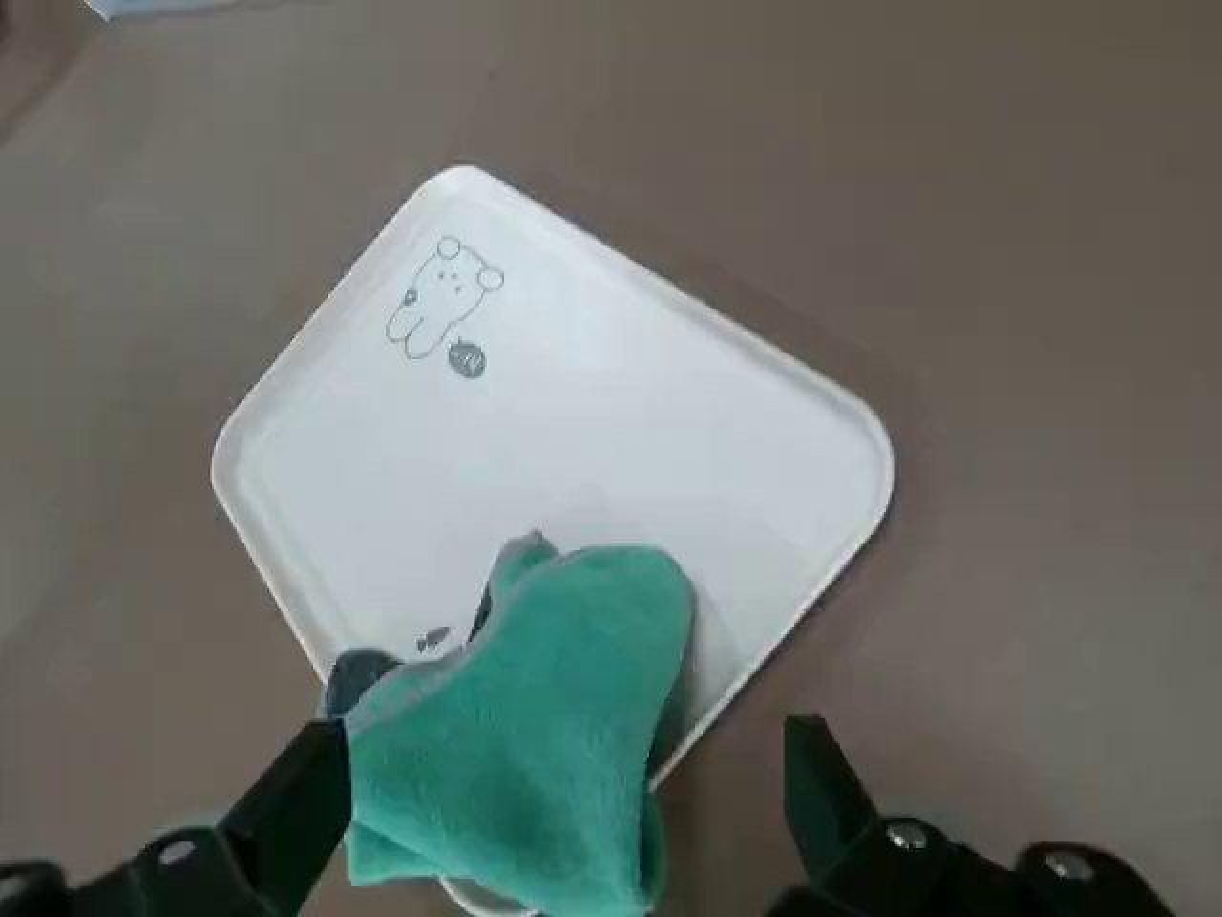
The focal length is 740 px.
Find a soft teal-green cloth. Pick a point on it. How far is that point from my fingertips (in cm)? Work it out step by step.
Where the fingertips would meet: pixel (573, 721), depth: about 15.6 cm
Soft teal-green cloth: pixel (503, 755), depth: about 19.7 cm
Forward = object depth - fingertip depth = 19.7 - 15.6 = 4.1 cm
Right of the fingertips: about -2.1 cm
Down from the fingertips: about 2.4 cm
Straight-line distance = sqrt(forward^2 + right^2 + down^2) = sqrt(4.1^2 + (-2.1)^2 + 2.4^2) = 5.2 cm
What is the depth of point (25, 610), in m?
0.447
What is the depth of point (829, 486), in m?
0.251
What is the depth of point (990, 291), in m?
0.254
